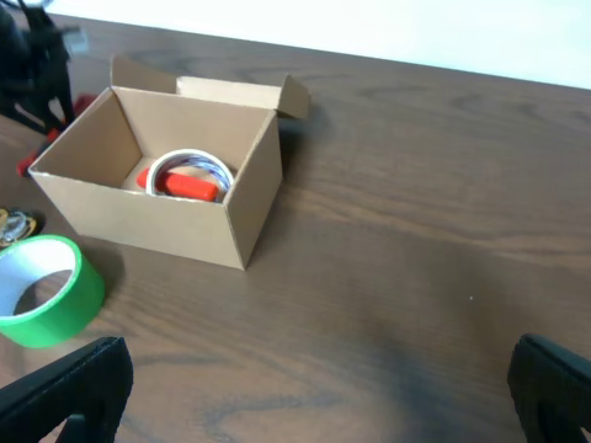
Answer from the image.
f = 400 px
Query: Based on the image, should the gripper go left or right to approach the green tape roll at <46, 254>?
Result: left
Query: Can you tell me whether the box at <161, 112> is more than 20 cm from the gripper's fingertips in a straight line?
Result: Yep.
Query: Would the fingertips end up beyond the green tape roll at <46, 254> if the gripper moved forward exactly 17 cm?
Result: Nope.
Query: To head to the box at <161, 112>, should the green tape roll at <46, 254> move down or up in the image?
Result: up
